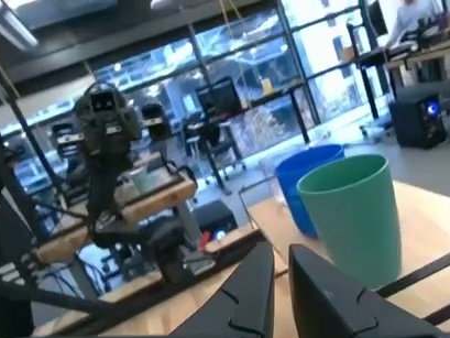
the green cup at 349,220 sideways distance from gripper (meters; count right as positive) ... 0.062
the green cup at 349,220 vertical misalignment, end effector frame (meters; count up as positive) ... -0.059
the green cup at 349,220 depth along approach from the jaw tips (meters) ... 0.157
